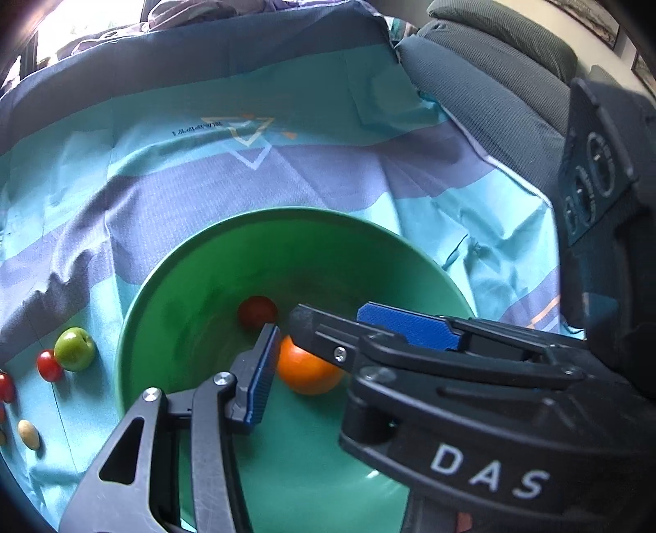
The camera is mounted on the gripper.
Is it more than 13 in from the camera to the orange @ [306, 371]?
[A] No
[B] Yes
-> A
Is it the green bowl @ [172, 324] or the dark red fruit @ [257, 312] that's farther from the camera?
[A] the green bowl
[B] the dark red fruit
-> B
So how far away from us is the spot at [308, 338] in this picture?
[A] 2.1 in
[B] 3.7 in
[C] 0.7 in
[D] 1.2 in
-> B
